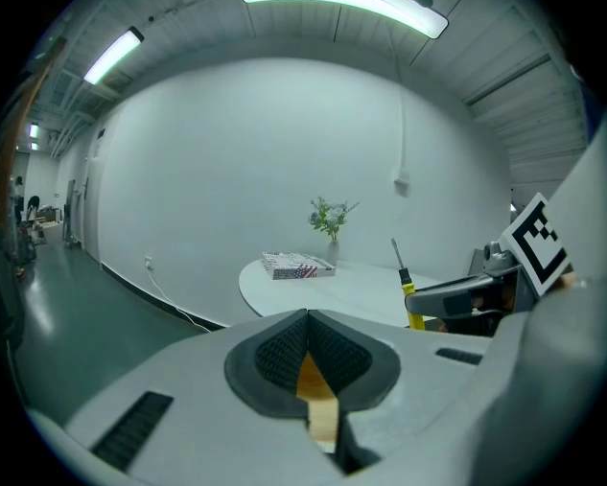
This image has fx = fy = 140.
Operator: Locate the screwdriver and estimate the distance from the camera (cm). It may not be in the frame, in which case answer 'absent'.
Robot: (407, 290), 16 centimeters
